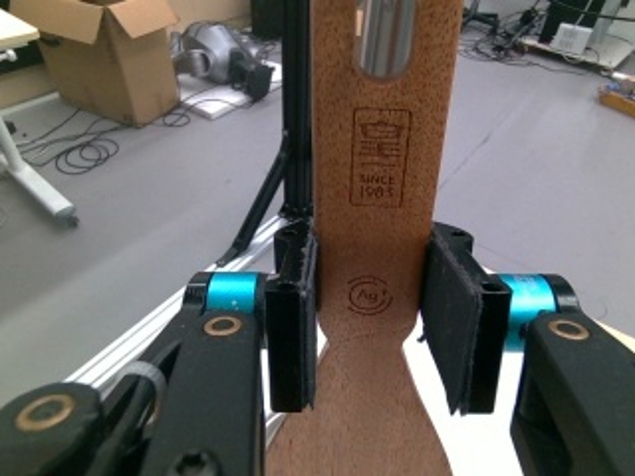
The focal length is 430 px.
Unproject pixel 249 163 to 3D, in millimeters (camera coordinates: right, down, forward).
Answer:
(-287, -314, 1829)

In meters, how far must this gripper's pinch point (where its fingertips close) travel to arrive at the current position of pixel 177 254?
1.392

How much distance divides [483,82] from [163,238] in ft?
6.876

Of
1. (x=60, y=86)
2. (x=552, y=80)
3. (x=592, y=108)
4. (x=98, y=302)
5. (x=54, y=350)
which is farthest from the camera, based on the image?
(x=552, y=80)

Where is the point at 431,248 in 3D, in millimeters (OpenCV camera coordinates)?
(25, 2, 93)

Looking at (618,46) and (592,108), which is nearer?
(592,108)

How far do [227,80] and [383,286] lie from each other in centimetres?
234.9

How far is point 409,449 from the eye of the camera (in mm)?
99

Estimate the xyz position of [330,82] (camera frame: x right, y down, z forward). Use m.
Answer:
(0.003, -0.030, 0.083)

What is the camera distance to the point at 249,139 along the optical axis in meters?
1.967

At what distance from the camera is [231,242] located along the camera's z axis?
1475mm

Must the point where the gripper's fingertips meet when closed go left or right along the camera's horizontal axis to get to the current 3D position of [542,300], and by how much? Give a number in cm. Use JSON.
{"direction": "right", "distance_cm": 2.8}

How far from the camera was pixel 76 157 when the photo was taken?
1.802 m

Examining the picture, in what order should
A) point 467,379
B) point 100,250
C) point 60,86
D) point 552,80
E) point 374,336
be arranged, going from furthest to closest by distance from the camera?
1. point 552,80
2. point 60,86
3. point 100,250
4. point 374,336
5. point 467,379

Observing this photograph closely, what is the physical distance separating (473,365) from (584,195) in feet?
6.632

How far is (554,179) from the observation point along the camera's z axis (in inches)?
72.28

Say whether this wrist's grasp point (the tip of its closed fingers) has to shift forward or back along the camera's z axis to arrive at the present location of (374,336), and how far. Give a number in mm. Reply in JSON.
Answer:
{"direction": "back", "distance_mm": 18}

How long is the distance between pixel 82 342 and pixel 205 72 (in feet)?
4.962

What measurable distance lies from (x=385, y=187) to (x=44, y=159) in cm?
206.2

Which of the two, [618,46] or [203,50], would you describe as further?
[618,46]

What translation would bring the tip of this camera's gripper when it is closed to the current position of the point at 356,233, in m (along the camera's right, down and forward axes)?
(-0.004, -0.008, -0.022)

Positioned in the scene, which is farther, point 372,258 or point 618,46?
point 618,46

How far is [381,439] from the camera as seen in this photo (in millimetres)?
98

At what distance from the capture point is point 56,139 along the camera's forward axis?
189.5cm

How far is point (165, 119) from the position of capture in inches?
81.13

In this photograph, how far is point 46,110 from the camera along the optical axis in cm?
208.3

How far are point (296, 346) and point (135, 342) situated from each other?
1.228m
